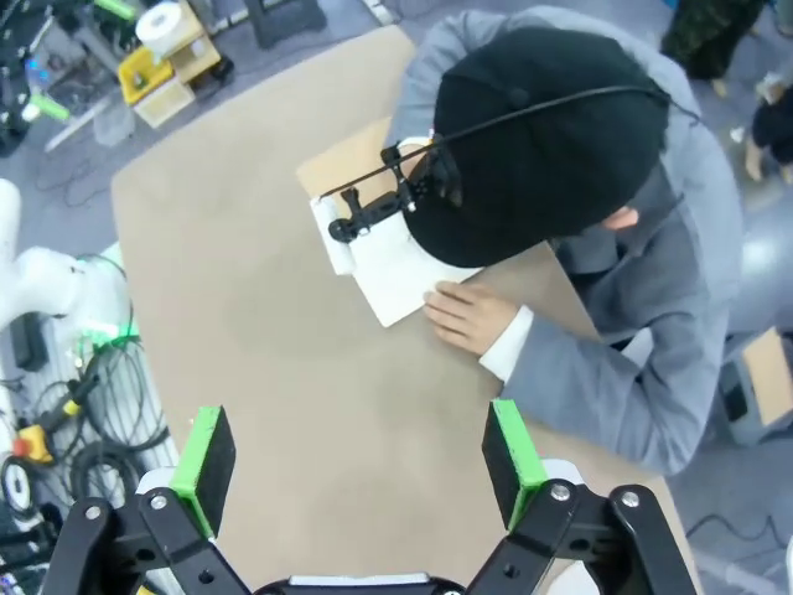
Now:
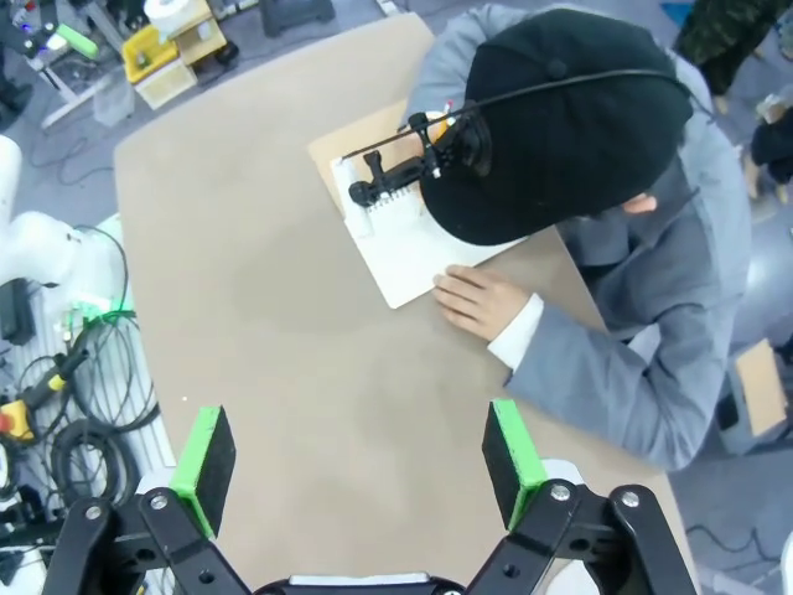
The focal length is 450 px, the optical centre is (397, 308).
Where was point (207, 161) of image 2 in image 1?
[201, 189]
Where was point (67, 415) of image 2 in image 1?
[83, 438]
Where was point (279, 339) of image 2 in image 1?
[278, 360]
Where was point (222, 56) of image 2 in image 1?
[217, 71]
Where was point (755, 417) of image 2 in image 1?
[764, 406]
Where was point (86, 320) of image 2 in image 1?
[95, 346]
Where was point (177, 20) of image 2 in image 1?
[169, 40]
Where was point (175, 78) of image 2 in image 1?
[172, 96]
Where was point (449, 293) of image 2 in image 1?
[438, 310]
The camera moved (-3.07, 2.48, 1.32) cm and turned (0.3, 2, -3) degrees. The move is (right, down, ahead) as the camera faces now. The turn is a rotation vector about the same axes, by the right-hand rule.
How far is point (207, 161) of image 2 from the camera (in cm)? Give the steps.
In image 1: (201, 189)
Lens distortion: too large to triangulate
Depth by eye ≈ 63.7 cm
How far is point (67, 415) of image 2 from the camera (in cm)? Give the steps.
In image 1: (83, 438)
Lens distortion: too large to triangulate
Depth by eye ≈ 68.7 cm
